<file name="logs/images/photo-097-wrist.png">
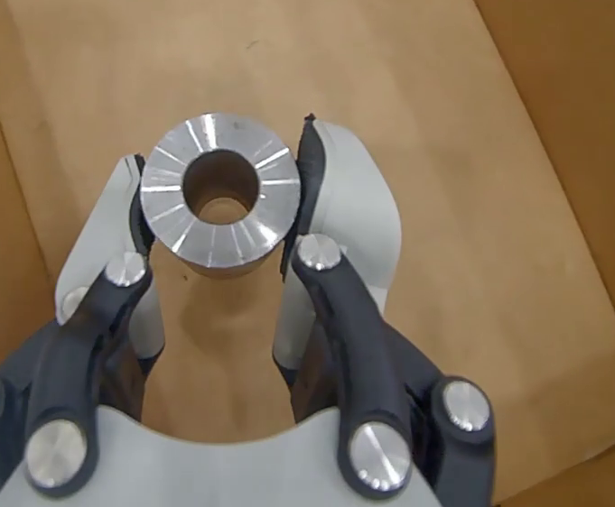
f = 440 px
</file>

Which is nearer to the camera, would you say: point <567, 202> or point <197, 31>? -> Point <197, 31>
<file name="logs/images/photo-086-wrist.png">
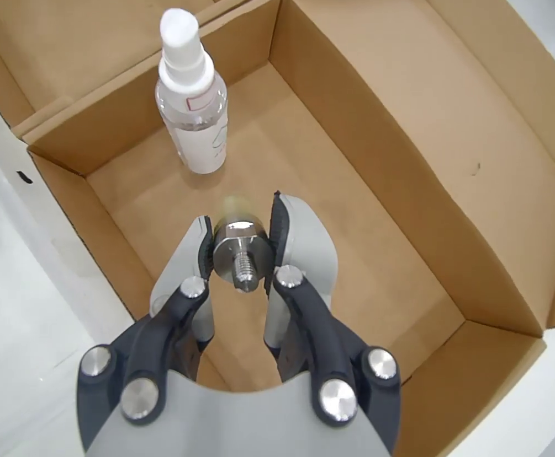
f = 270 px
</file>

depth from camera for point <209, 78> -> About 120 mm
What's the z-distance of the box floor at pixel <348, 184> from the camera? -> About 246 mm
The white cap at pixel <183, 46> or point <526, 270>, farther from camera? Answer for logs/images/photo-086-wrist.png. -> Point <526, 270>
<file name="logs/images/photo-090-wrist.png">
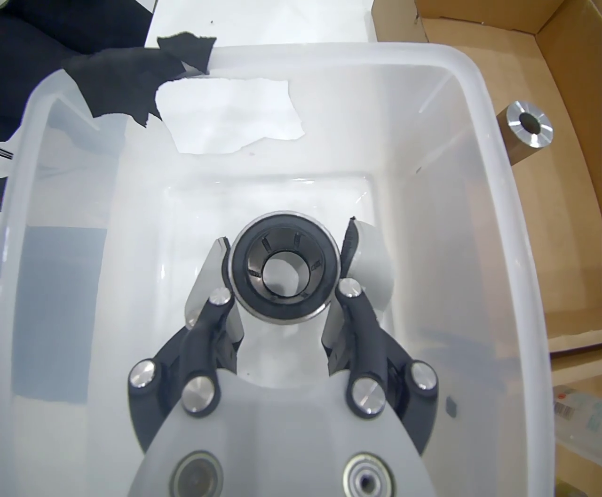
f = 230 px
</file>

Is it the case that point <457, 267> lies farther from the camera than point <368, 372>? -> Yes
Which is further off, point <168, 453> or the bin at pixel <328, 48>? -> The bin at pixel <328, 48>
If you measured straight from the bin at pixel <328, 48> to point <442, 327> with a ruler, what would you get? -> About 141 mm
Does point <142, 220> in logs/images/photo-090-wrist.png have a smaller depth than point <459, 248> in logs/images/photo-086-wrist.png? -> Yes
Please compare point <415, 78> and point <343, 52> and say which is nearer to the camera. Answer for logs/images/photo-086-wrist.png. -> Point <343, 52>
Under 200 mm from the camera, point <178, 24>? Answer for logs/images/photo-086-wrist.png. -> Yes
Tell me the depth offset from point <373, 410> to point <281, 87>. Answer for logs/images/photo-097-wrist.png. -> About 93 mm
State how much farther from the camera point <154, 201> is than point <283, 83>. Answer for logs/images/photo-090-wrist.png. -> About 76 mm
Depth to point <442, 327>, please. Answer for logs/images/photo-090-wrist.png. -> About 111 mm
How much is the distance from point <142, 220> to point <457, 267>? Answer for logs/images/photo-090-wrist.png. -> About 208 mm
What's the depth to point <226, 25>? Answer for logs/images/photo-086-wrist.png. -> About 173 mm
